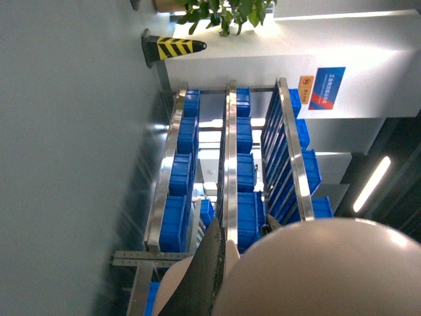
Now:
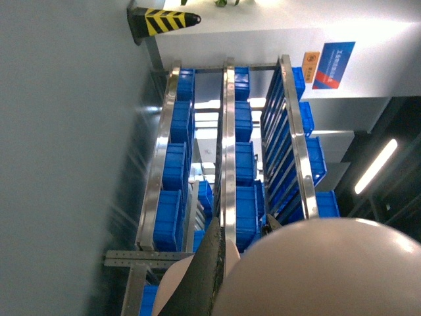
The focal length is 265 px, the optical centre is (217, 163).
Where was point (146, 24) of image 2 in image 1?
[158, 49]
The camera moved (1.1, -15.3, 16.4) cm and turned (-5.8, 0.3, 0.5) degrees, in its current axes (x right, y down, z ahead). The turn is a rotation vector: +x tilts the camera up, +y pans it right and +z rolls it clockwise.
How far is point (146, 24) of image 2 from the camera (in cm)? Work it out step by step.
Same point in image 1: (158, 49)
Lens distortion: small
With the camera's turn undone = (158, 49) rotated by (5.8, -0.3, -0.5) degrees = (152, 16)
Disparity in y = 16 - 24 = -8 px, too small to triangulate
Depth ~ 247.2 cm
